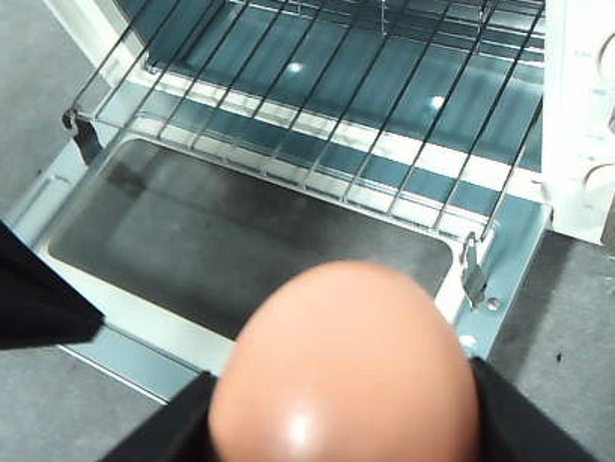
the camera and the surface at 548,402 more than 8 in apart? Yes
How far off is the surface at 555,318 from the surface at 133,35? ~11.7 in
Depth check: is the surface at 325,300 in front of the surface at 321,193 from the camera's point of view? Yes
